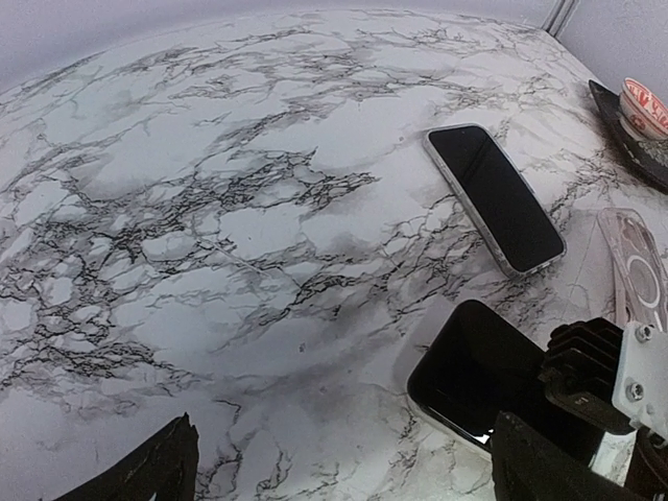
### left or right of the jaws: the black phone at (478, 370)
Right, no doubt.

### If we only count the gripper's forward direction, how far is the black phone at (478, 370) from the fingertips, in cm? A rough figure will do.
It's 8 centimetres.

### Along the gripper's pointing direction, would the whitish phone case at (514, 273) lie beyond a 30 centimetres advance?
no

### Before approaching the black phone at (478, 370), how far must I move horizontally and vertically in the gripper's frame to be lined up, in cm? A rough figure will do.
Move 8 centimetres to the right and 5 centimetres down.

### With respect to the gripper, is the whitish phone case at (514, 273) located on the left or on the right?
Hmm, right.

